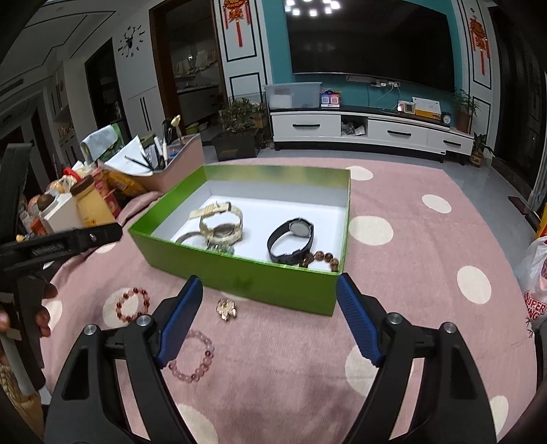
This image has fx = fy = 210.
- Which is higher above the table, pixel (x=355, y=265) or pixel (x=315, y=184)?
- pixel (x=315, y=184)
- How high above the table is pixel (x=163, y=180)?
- about 3.6 cm
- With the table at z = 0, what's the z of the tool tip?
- about 10.0 cm
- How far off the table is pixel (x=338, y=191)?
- about 3.2 cm
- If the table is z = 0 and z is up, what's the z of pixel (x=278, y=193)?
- about 1.8 cm
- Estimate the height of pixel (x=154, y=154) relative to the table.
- about 8.8 cm
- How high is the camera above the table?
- about 20.8 cm
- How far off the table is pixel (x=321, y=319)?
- about 0.0 cm
